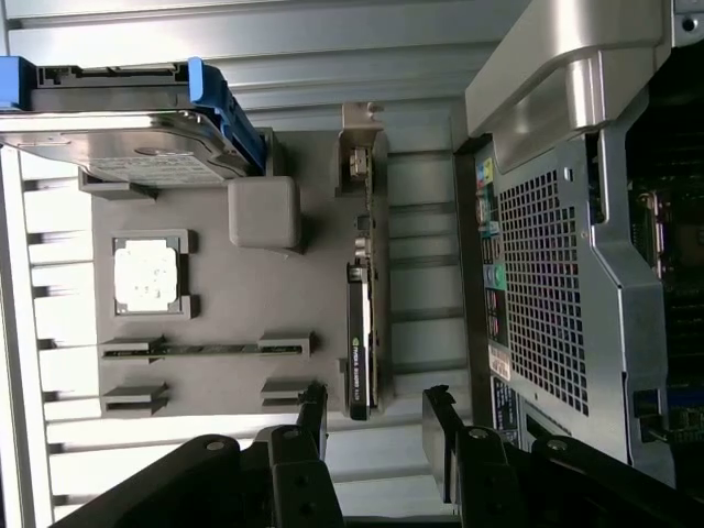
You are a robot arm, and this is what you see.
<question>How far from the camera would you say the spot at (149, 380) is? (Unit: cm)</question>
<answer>Around 31.9 cm.</answer>
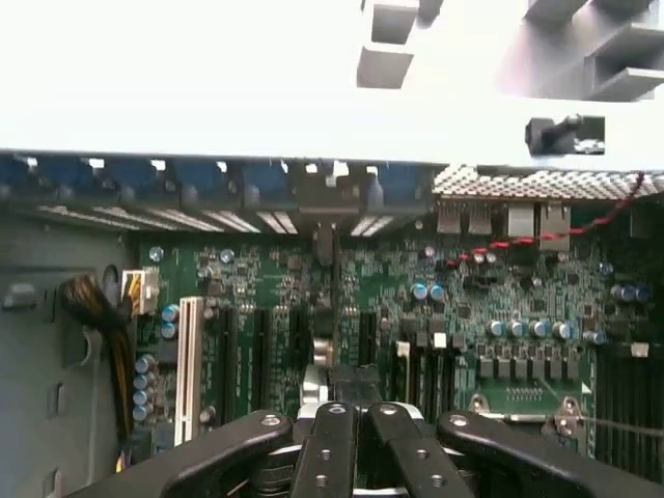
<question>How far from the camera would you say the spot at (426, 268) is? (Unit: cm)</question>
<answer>Around 24.4 cm.</answer>
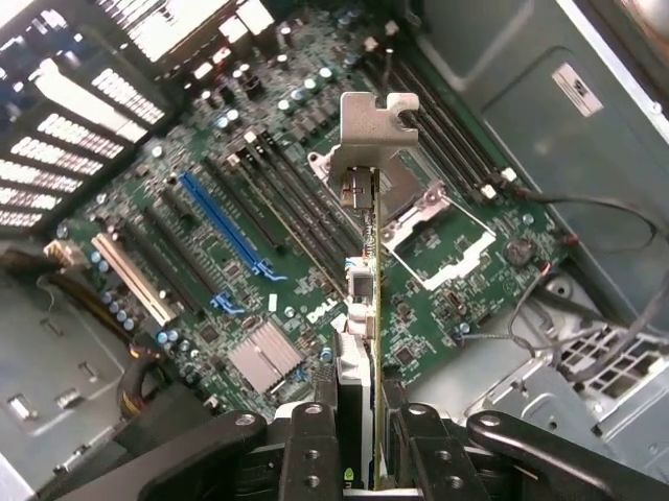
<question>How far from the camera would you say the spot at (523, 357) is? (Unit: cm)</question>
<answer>Around 34.3 cm.</answer>
